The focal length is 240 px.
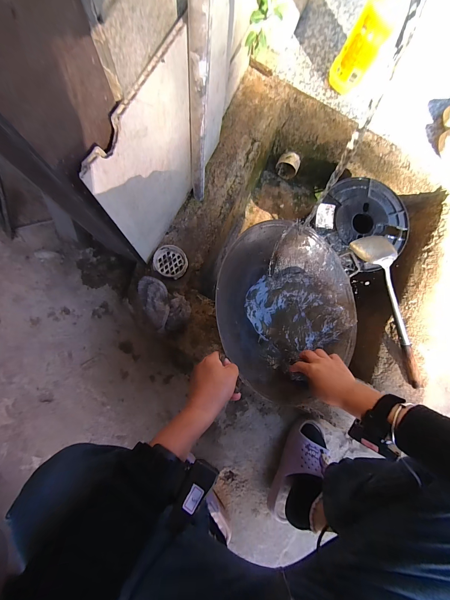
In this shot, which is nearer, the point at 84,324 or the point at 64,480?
the point at 64,480

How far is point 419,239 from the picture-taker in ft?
2.281

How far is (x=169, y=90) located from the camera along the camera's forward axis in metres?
0.283

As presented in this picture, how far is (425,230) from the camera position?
69.0cm

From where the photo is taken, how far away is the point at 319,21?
0.645 meters

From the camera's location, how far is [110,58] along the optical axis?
201mm

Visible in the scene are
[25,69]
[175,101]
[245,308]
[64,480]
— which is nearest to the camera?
[25,69]

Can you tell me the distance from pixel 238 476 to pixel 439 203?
3.035 feet

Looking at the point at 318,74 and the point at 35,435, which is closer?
the point at 35,435

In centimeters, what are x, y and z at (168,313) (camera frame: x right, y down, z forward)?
(-11.6, 2.7, 49.3)

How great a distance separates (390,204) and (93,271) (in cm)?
81.9

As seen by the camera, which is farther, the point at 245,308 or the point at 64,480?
the point at 245,308

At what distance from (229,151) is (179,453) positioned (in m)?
0.639

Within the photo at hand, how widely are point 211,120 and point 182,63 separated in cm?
20.0

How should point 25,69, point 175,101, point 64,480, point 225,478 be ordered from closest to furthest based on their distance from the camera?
1. point 25,69
2. point 64,480
3. point 175,101
4. point 225,478

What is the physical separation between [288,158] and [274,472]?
0.905 metres

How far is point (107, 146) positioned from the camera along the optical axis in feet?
0.858

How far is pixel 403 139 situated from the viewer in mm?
662

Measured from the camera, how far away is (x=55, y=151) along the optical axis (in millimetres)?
209

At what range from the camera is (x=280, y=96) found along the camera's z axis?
0.624m

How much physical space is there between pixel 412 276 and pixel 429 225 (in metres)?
0.166

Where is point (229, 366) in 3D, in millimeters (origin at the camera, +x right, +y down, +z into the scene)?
(6, 101, 362)

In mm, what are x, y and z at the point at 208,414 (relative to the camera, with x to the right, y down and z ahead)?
(-21, 148, 309)
